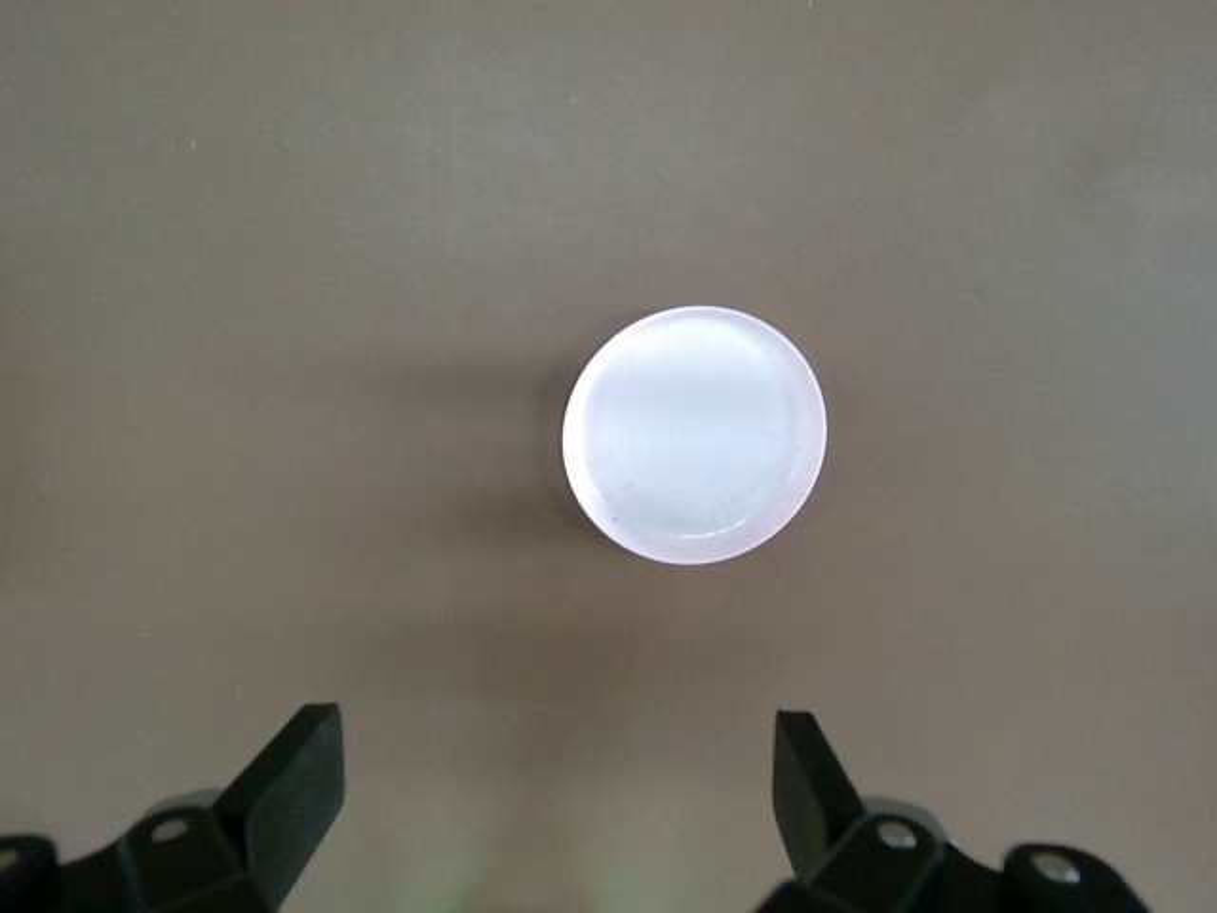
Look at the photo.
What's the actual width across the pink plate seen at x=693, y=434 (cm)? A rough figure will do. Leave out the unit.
19
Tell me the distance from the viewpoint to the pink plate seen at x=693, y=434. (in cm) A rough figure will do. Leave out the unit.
53
